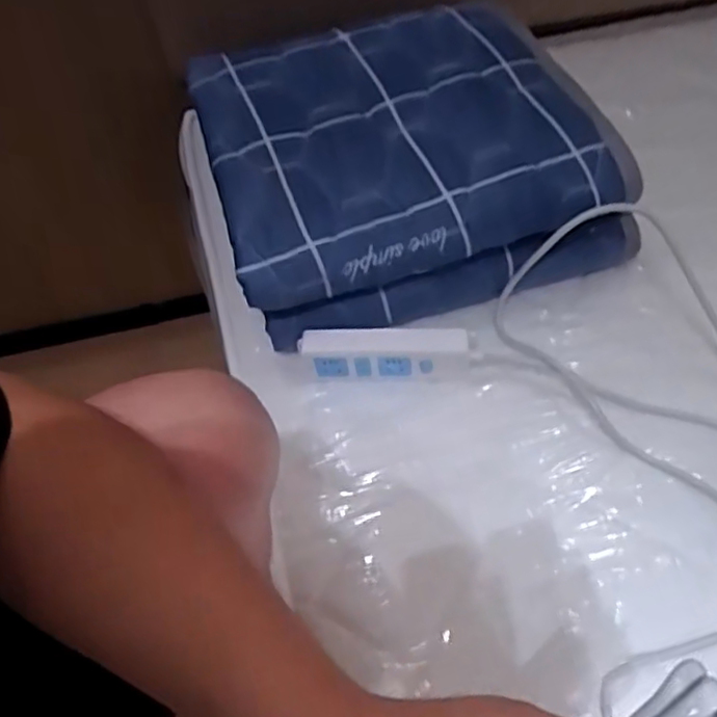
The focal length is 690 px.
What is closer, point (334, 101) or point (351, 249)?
point (351, 249)

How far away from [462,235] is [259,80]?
0.322 meters

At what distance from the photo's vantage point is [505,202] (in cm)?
67.3

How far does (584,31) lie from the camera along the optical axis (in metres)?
1.010

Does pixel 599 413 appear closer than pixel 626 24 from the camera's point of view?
Yes

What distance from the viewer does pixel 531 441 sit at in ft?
2.161

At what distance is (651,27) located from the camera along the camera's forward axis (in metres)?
0.998

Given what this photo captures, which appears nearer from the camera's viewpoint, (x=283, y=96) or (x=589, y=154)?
(x=589, y=154)

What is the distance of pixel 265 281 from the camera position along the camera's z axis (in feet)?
2.199

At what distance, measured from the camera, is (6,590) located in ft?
1.015

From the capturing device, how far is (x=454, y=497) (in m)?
0.637

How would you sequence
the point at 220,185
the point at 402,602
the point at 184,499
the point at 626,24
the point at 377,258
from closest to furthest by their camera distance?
the point at 184,499 < the point at 402,602 < the point at 377,258 < the point at 220,185 < the point at 626,24

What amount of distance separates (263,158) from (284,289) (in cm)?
14.7

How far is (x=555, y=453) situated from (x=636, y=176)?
0.313 meters

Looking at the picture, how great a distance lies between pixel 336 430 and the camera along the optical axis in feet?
2.268

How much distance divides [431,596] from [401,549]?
49 mm

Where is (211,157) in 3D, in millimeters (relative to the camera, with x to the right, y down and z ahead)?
(-150, -207, 723)

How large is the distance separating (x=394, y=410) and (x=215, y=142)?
1.077 feet

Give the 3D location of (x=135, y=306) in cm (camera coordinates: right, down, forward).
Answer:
(-41.6, -9.9, 133.1)

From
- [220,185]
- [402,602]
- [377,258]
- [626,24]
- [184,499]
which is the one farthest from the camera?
[626,24]

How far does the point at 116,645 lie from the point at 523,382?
49.1cm

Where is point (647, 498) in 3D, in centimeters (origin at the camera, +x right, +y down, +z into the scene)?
(26.7, 12.9, 61.0)

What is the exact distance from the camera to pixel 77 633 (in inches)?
11.80
